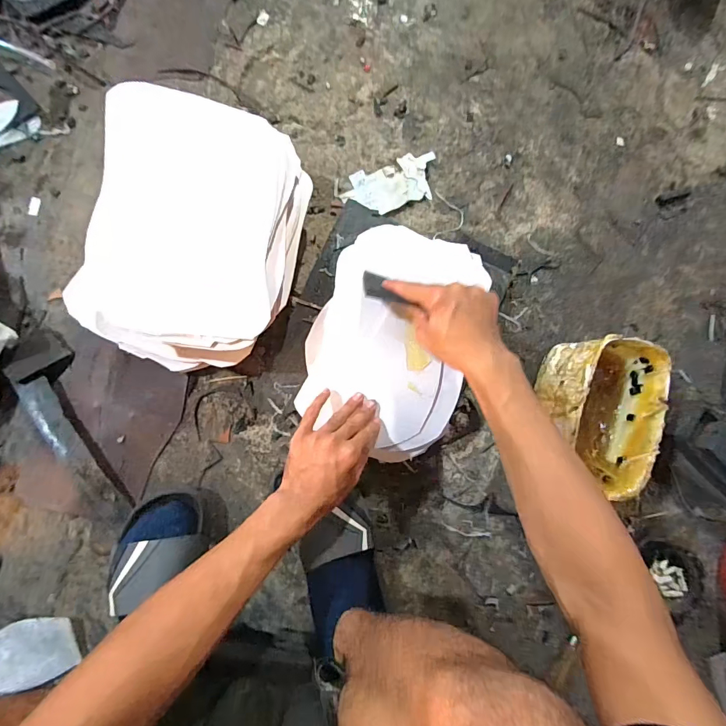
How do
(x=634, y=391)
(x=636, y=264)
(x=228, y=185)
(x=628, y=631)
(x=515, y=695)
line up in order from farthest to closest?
(x=636, y=264), (x=634, y=391), (x=228, y=185), (x=628, y=631), (x=515, y=695)

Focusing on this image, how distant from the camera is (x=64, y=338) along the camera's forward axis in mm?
523

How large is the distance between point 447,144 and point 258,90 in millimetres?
283

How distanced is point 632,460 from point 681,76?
2.191 ft

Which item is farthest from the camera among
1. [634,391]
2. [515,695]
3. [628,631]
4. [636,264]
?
[636,264]

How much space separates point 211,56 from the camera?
529 mm

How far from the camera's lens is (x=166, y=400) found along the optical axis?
0.517 m

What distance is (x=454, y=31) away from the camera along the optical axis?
23.66 inches

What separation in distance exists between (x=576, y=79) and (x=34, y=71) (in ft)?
2.654

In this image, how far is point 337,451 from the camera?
42.0cm

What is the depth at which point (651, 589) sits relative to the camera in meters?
0.296

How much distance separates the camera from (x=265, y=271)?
1.535 feet

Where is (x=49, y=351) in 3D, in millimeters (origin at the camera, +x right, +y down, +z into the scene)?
(-408, -15, 514)

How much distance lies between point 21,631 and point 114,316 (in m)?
0.402

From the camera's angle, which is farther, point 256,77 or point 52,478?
point 256,77

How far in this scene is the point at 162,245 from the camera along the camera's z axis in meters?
0.454

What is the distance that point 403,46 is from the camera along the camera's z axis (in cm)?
58.9

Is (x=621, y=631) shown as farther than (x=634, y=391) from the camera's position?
No

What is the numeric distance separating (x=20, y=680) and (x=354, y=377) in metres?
0.534

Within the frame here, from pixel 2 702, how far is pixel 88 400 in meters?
0.305

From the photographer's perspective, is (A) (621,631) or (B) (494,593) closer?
(A) (621,631)

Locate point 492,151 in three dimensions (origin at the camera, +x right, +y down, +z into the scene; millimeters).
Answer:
(201, -329, 613)

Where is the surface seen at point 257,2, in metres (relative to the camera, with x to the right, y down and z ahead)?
(-0.147, -0.503, 0.550)
